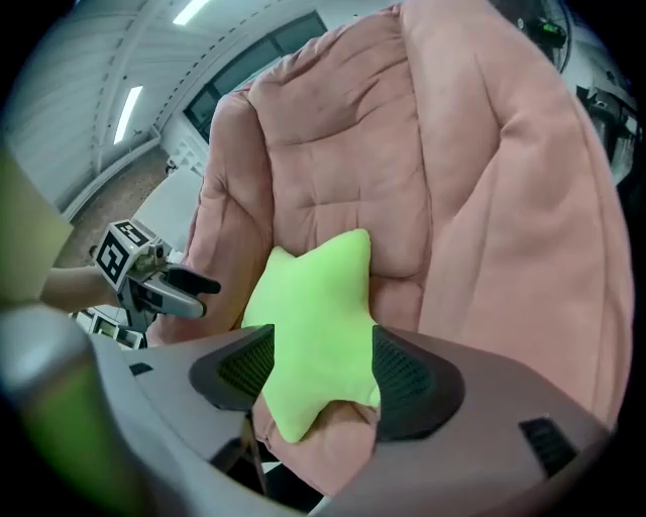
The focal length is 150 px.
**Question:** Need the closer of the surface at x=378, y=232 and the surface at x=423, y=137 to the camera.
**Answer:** The surface at x=423, y=137

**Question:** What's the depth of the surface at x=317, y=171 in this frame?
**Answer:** 286 millimetres

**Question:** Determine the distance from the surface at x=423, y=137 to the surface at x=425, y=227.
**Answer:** 121 millimetres

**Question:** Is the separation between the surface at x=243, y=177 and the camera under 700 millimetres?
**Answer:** Yep

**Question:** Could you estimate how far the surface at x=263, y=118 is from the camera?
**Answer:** 266 millimetres

